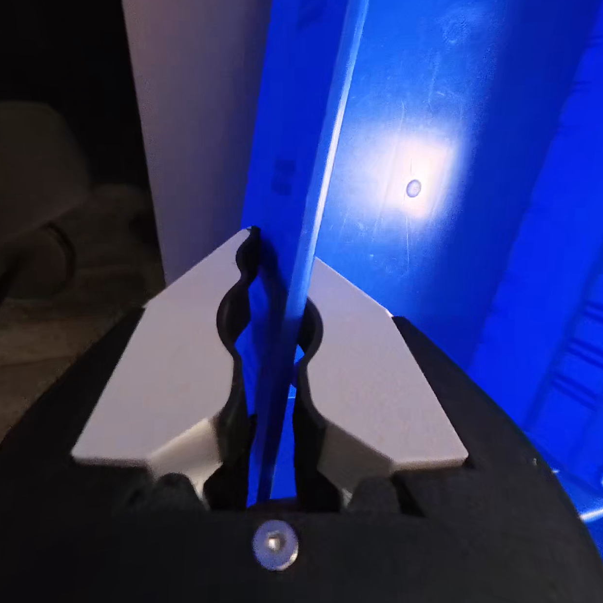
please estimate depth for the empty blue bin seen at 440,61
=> 7.2 inches
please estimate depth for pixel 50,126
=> 9.1 inches
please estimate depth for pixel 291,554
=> 2.1 inches
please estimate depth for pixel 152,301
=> 3.8 inches
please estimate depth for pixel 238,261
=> 4.5 inches
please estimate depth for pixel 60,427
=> 2.6 inches
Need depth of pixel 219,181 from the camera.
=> 7.5 inches
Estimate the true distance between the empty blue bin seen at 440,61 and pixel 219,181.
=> 4.7 inches
